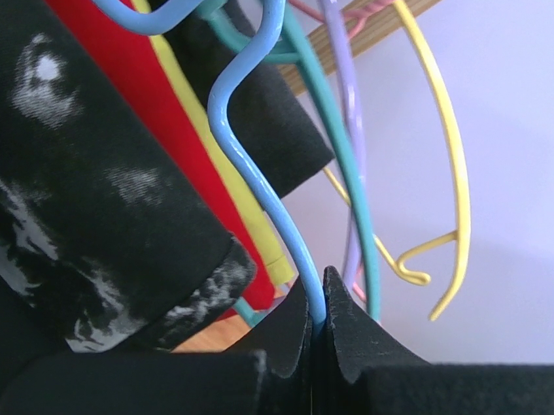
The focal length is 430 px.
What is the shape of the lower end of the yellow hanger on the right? The lower end of the yellow hanger curls into a small open hook or loop beside a tapering tip.
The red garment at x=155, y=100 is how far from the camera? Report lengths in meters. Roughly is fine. Around 0.23 m
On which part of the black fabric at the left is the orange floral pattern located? The black fabric at the left has no orange floral pattern; it bears whitish, patchy markings.
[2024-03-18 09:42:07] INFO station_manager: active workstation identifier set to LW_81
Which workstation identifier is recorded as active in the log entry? The active workstation identifier recorded is LW_81.
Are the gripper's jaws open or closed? The gripper's jaws appear to be closed.
